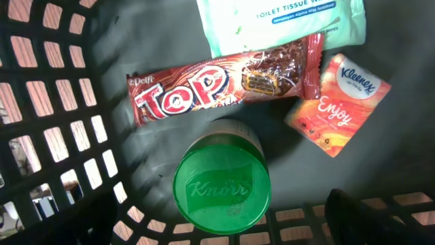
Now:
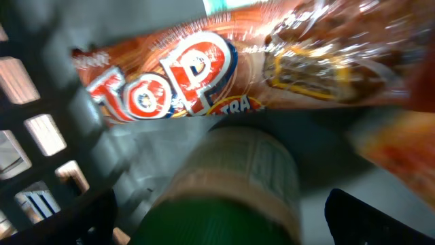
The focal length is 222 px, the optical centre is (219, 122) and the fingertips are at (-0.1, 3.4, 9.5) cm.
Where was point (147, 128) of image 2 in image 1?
[165, 127]
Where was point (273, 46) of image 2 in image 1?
[245, 71]
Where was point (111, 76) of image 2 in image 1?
[153, 89]
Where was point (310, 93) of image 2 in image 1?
[262, 91]
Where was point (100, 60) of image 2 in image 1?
[147, 79]
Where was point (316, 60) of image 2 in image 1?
[264, 77]
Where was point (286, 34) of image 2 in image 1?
[250, 66]
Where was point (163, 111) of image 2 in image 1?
[187, 106]
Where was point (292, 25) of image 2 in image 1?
[253, 62]
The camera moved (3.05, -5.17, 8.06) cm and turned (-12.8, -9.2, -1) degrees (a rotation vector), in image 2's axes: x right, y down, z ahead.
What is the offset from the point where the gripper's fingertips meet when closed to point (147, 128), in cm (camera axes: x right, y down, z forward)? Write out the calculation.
Same point in image 1: (165, 127)
Lens distortion: small
Corrected for the turn = (165, 127) rotated by (12.8, 9.2, 1) degrees = (201, 77)
Shift in x = 201 − 147 = 54 px
Pixels from centre = 201 − 219 = -18 px
Depth = (focal length × move right − pixels from centre × move ahead) ÷ shift = (222 × 3.05 − (-18) × 8.06) ÷ 54 = (677.1 − (-145.08)) ÷ 54 = 822.18 ÷ 54 = 15.2 cm
Right of the camera = (x − centre x) × depth ÷ focal length = (147 − 219) × 15.2 ÷ 222 = -4.9 cm
Down from the camera = (y − centre y) × depth ÷ focal length = (128 − 122) × 15.2 ÷ 222 = 0.4 cm
From the fingertips = (right, down, depth) − fingertips = (-4.9, 0.4, 15.2) − (-0.1, 3.4, 9.5) = (-4.8, -3.0, 5.7) cm
Between the fingers? no
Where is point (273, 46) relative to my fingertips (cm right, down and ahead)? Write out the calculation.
Same point in image 1: (245, 71)
Lens distortion: small
Corrected for the turn = (245, 71) rotated by (12.8, 9.2, 1) degrees = (288, 13)
Shift in y = 13 − 46 = -33 px
Pixels from centre = 13 − 122 = -109 px
Depth = (focal length × move down − pixels from centre × move ahead) ÷ shift = (222 × (-5.17) − (-109) × 8.06) ÷ (-33) = (-1147.74 − (-878.54)) ÷ (-33) = -269.2 ÷ (-33) = 8.2 cm
Right of the camera = (x − centre x) × depth ÷ focal length = (273 − 219) × 8.2 ÷ 222 = 2.0 cm
Down from the camera = (y − centre y) × depth ÷ focal length = (46 − 122) × 8.2 ÷ 222 = -2.8 cm
From the fingertips = (right, down, depth) − fingertips = (2.0, -2.8, 8.2) − (-0.1, 3.4, 9.5) = (2.1, -6.2, -1.3) cm
Between the fingers? no
